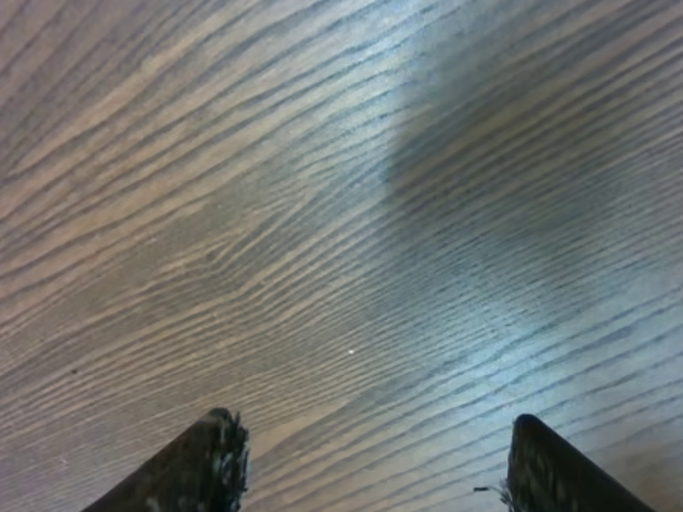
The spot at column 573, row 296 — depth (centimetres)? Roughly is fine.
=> 19
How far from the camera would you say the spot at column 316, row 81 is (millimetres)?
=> 177
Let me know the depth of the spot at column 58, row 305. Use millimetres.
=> 248
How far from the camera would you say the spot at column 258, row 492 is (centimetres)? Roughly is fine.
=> 27
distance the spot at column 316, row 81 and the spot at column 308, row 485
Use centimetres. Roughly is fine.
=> 20
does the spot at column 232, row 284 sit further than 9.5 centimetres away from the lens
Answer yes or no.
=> yes
